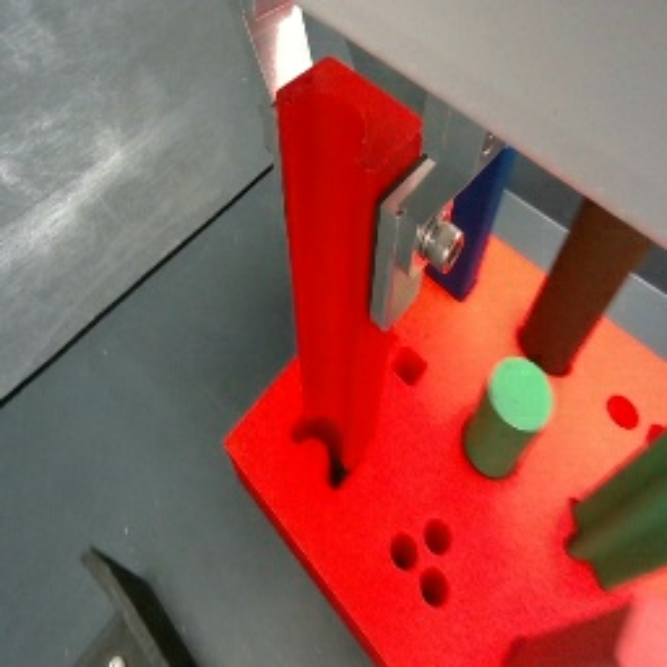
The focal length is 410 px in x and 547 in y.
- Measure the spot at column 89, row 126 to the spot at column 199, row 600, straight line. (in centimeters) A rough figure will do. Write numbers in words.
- Thirty-one centimetres
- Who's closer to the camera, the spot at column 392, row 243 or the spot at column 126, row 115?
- The spot at column 392, row 243
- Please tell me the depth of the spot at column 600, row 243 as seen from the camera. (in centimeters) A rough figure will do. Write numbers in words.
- Twenty centimetres
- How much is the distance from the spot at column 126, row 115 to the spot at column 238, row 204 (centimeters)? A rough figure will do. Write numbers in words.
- Eleven centimetres
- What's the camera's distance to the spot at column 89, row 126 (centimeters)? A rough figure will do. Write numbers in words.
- Thirty-five centimetres
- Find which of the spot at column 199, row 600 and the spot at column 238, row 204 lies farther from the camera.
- The spot at column 238, row 204
